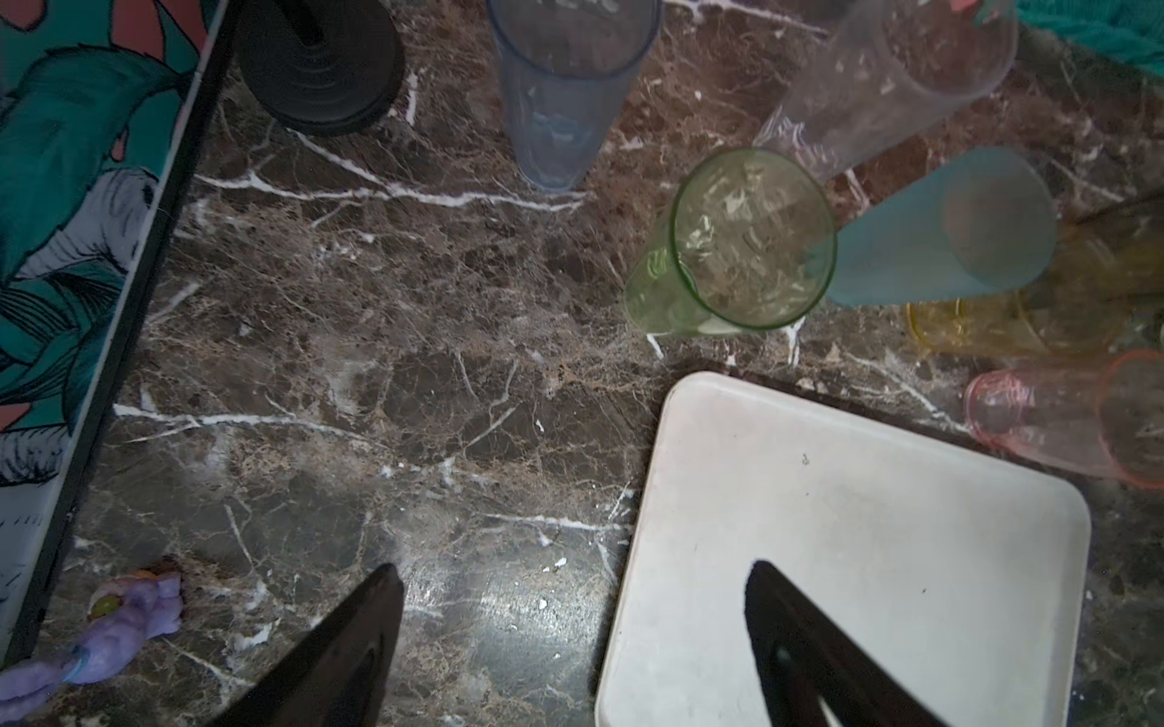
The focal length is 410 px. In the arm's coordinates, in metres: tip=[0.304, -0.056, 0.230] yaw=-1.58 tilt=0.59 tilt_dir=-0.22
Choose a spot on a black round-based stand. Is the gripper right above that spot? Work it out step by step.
Black round-based stand: pixel (321, 51)
Where the gripper would land: (533, 457)
Gap right in the image ~ -0.154 m
Gap up in the image ~ 0.272 m
Image right, in the arm's axes = (cos(yaw), sin(yaw)) = (cos(-1.58), sin(-1.58)) = (-0.009, -1.000)
Image up, in the arm's axes = (-sin(yaw), cos(yaw)) = (1.000, -0.009)
Move = gap right * image right + gap up * image up = -0.154 * (-0.009, -1.000) + 0.272 * (1.000, -0.009) = (0.273, 0.152) m
Goal = tip + move = (0.304, -0.056) + (0.273, 0.152) = (0.577, 0.096) m
Distance to move = sqrt(0.273**2 + 0.152**2) = 0.312 m
Lined up (within 0.02 m)? 0.312 >= 0.02, so no
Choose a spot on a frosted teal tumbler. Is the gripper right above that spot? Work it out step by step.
Frosted teal tumbler: pixel (959, 238)
Where the gripper would land: (533, 457)
Gap right in the image ~ 0.236 m
Gap up in the image ~ 0.124 m
Image right, in the arm's axes = (cos(yaw), sin(yaw)) = (cos(-1.58), sin(-1.58)) = (-0.009, -1.000)
Image up, in the arm's axes = (-sin(yaw), cos(yaw)) = (1.000, -0.009)
Move = gap right * image right + gap up * image up = 0.236 * (-0.009, -1.000) + 0.124 * (1.000, -0.009) = (0.122, -0.237) m
Goal = tip + move = (0.304, -0.056) + (0.122, -0.237) = (0.426, -0.293) m
Distance to move = sqrt(0.122**2 + (-0.237)**2) = 0.267 m
Lined up (within 0.02 m)? 0.267 >= 0.02, so no
